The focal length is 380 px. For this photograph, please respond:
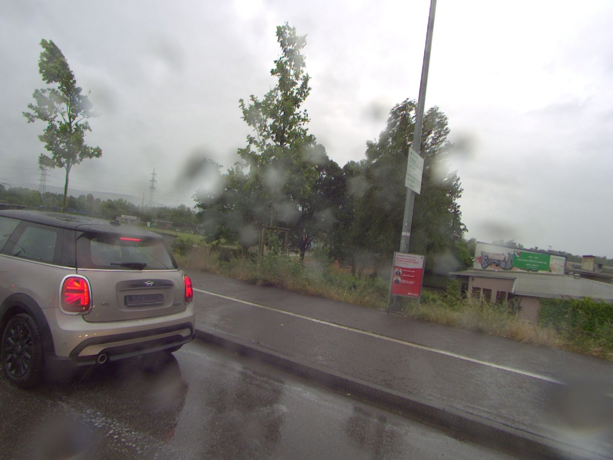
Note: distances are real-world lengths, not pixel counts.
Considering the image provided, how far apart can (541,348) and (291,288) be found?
5.21 m

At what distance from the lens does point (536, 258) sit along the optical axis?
162ft

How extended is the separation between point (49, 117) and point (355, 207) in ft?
90.3

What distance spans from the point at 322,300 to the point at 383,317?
1.56 meters

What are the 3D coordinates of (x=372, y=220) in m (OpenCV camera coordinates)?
(6.08, -0.81, 35.08)

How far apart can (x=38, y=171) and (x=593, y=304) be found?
90.2 feet

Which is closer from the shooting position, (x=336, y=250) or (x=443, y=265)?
(x=336, y=250)

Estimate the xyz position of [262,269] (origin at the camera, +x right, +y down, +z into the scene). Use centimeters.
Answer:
(-119, 103, 1017)

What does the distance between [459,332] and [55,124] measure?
18.1 metres

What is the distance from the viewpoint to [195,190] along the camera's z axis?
43.4 m

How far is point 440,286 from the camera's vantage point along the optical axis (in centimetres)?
5008

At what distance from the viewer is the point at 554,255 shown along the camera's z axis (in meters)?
48.4

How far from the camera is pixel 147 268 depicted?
365cm

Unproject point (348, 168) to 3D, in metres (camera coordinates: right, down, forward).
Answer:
(4.36, -6.19, 39.87)

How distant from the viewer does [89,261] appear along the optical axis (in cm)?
325

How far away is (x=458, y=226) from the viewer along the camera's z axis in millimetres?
51478

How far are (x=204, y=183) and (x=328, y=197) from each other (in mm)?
15266

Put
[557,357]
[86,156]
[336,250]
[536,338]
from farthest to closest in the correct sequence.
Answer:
[336,250]
[86,156]
[536,338]
[557,357]

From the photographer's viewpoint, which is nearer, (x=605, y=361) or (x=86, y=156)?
(x=605, y=361)

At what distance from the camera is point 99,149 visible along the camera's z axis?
16636mm

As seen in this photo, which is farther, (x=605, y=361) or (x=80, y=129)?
(x=80, y=129)

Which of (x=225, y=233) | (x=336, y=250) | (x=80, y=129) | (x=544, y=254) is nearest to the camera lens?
(x=80, y=129)

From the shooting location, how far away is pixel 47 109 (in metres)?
16.3
